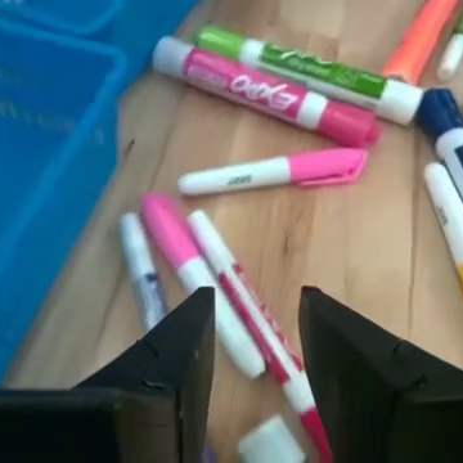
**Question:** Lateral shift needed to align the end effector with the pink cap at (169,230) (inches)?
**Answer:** left: 1.3 in

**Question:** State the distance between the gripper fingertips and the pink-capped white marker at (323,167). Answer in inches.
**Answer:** 4.0 in

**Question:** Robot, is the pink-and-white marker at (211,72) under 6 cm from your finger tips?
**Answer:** nope

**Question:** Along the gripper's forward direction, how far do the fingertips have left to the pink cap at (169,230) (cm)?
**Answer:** 6.8 cm

